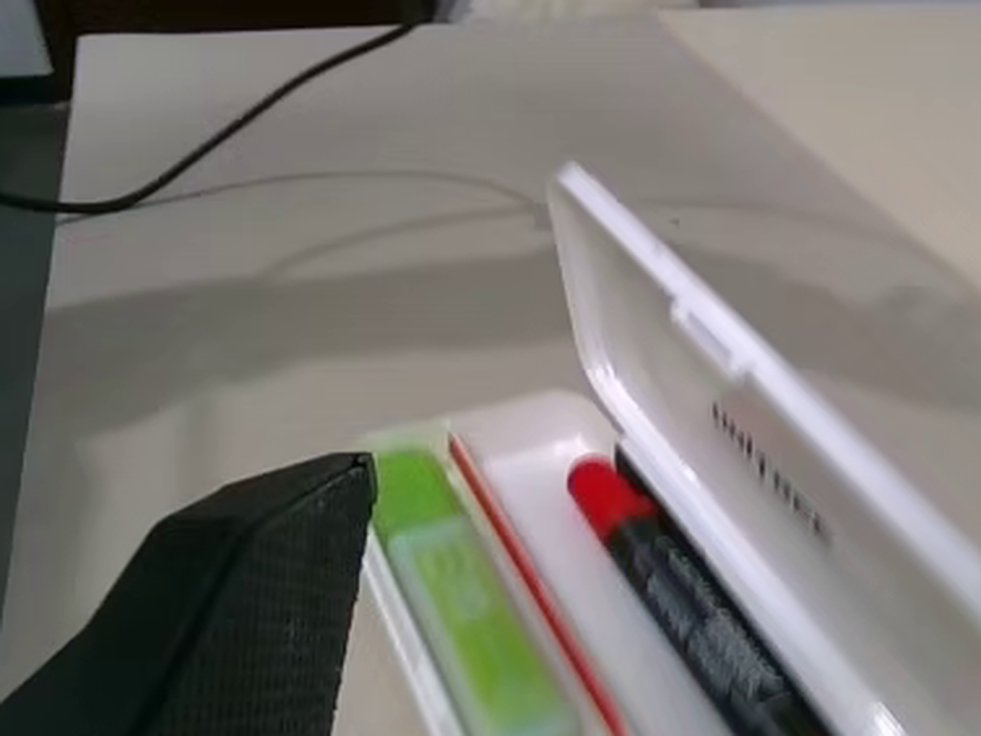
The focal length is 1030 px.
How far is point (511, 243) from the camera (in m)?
0.471
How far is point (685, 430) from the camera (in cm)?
29.4
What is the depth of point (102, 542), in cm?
31.0
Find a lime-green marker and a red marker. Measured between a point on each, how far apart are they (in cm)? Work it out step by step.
Lime-green marker: at (516, 711), depth ~ 25.6 cm
Red marker: at (771, 721), depth ~ 24.6 cm
Offset across the image ~ 6.2 cm
Depth offset = 25.6 - 24.6 = 1.0 cm
Distance = sqrt(offset across the image**2 + depth offset**2) = sqrt(6.2**2 + 1.0**2) = 6.3 cm
